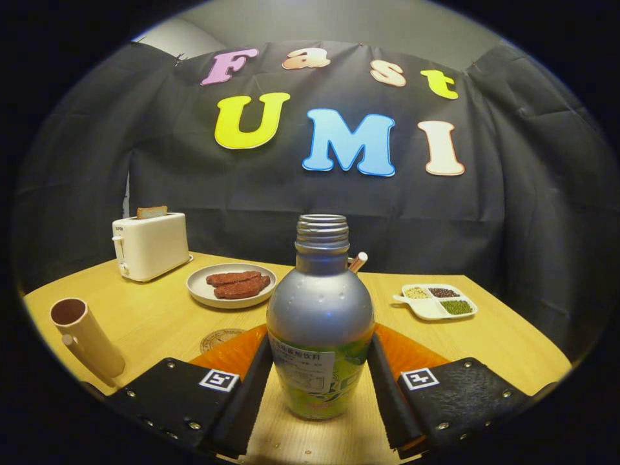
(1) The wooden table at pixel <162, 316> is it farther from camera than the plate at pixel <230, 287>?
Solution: no
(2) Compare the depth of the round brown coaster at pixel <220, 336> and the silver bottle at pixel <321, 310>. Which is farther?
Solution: round brown coaster
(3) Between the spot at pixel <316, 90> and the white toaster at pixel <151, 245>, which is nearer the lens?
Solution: white toaster at pixel <151, 245>
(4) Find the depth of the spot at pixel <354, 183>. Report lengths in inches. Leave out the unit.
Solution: 25.8
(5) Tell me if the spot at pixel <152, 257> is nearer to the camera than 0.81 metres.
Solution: yes
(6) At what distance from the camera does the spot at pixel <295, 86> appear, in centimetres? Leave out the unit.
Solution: 63.8
